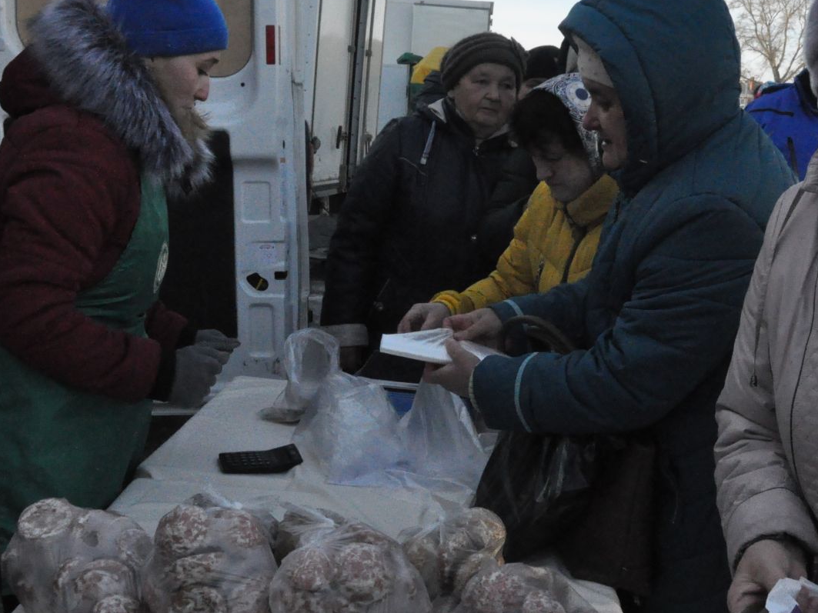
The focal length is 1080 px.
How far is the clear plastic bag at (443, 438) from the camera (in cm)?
237.7
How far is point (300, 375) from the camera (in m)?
2.623
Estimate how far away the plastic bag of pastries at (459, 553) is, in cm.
165.3
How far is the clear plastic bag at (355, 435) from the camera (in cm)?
237.1
